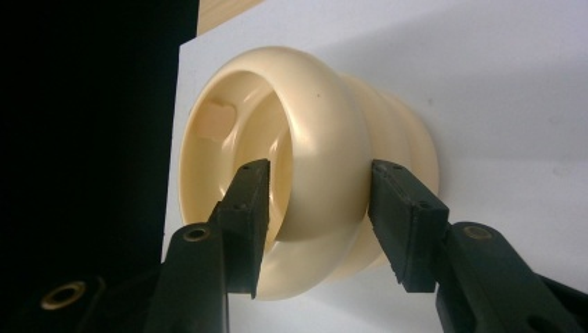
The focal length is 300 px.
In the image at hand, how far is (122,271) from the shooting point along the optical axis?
36.9 cm

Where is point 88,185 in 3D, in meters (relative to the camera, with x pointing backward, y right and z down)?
(-0.340, -0.233, 0.022)

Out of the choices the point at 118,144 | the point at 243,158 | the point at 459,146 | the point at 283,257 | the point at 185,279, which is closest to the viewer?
the point at 185,279

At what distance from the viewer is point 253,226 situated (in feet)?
0.236

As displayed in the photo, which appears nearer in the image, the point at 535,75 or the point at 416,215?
the point at 416,215

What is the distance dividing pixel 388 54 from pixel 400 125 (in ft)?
0.195

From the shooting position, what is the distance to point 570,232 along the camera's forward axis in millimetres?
118

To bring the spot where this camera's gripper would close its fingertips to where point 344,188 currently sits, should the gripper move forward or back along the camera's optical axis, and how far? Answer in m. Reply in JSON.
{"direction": "back", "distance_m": 0.026}

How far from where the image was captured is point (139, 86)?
0.365 m

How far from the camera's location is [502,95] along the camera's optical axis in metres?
0.137

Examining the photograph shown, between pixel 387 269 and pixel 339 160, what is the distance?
113 millimetres

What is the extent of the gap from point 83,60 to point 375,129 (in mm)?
347

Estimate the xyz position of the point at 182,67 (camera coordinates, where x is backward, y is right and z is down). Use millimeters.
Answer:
(-377, -139, -124)

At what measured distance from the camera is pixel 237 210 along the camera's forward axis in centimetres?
7.1

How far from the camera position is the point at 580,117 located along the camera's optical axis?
0.118 m

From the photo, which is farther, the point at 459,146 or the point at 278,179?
the point at 278,179

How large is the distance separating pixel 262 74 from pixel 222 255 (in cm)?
5.7

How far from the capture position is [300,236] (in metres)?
0.086

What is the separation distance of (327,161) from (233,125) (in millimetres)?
92

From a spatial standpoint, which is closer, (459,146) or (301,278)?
(301,278)

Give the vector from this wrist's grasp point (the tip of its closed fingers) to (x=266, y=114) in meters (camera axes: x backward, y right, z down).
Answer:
(-0.051, -0.023, -0.034)

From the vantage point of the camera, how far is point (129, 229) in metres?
0.371

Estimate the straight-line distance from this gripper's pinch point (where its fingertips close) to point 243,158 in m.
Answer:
0.073

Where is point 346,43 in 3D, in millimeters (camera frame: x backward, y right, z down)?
(-201, 35, -82)

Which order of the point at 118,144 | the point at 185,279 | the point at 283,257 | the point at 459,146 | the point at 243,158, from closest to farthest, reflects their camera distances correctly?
the point at 185,279 → the point at 283,257 → the point at 459,146 → the point at 243,158 → the point at 118,144

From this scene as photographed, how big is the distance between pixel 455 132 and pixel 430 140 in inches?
0.48

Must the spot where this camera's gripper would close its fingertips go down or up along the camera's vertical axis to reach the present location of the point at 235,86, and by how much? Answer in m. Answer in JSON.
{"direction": "up", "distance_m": 0.040}
